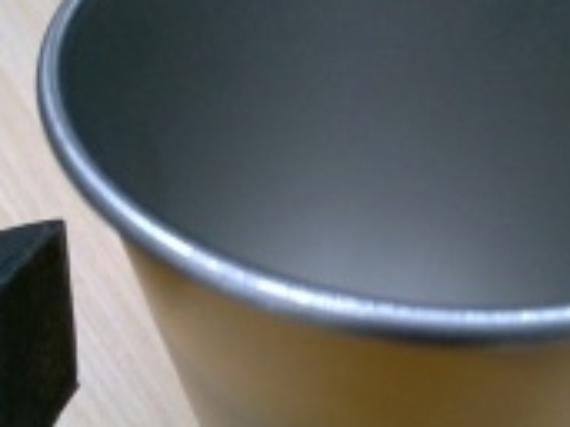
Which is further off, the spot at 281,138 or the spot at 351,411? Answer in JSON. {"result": "spot at 281,138"}
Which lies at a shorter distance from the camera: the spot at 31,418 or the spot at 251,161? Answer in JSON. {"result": "spot at 31,418"}
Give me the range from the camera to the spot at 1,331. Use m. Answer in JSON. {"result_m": 0.078}
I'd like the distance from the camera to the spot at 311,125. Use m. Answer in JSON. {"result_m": 0.136}
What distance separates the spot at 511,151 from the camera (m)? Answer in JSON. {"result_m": 0.129}
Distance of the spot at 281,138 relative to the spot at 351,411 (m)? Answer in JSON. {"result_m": 0.073}
